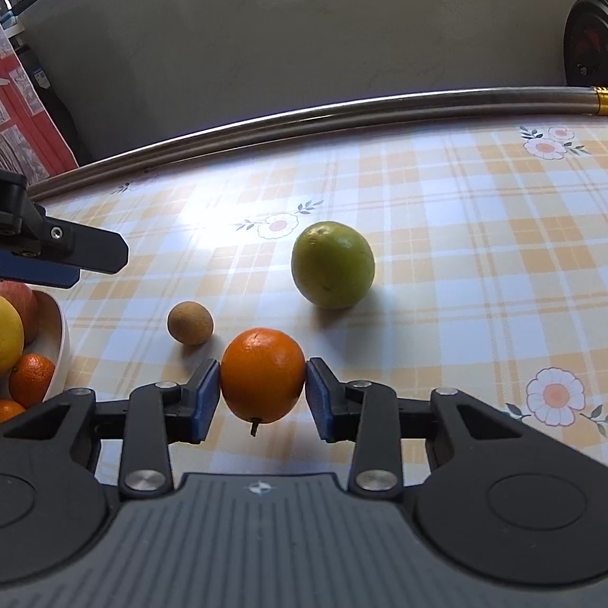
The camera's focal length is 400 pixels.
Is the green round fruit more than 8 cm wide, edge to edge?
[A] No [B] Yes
[A] No
